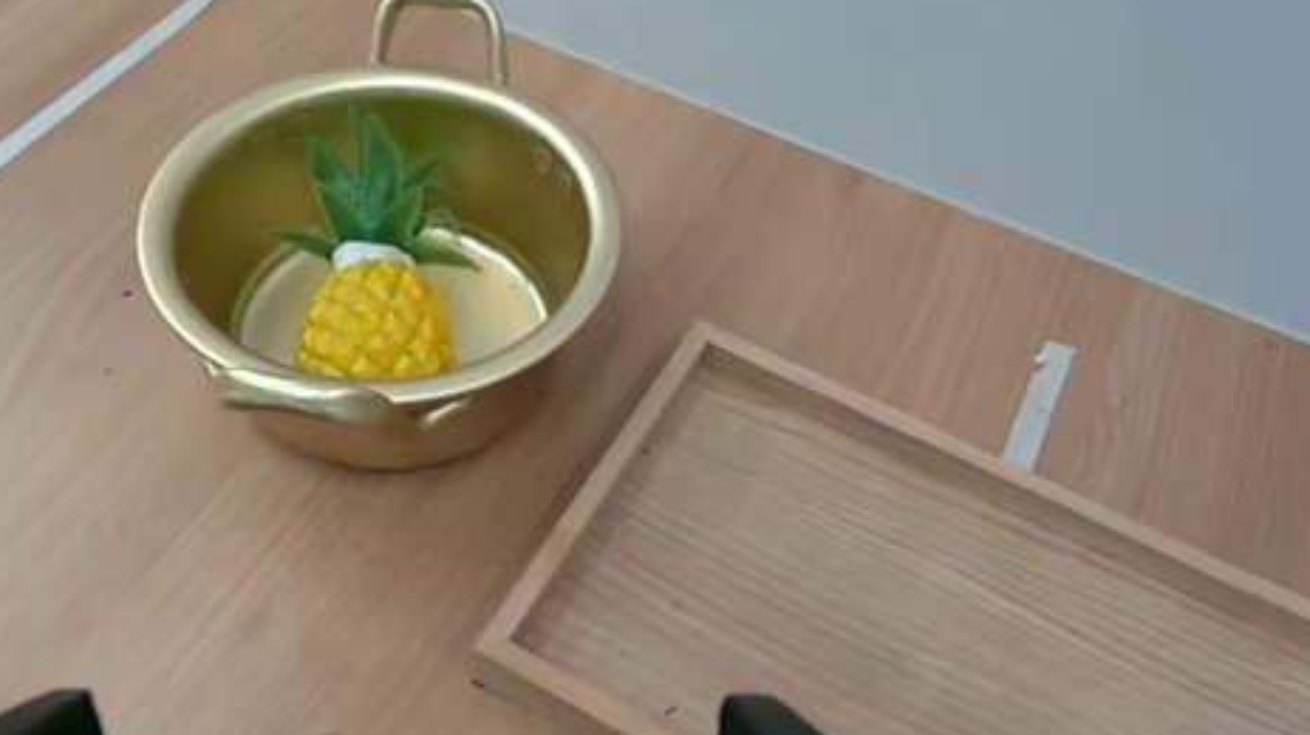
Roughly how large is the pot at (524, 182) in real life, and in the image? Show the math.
Actual span ≈ 16.0 cm
Edge pixels: (273, 86), (514, 424)
Span in the image = √((514 − 273)² + (424 − 86)²) = 415 px
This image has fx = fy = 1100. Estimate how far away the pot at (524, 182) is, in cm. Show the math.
Distance from the camera = focal length × actual span / span in the image = 1100 × 16.0 / 415 = 42.4 cm
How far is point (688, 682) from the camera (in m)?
0.351
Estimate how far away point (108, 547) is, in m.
0.380
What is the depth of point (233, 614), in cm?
36.7
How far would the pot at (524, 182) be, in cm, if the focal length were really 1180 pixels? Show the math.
Distance from the camera = focal length × actual span / span in the image = 1180 × 16.0 / 415 = 45.5 cm
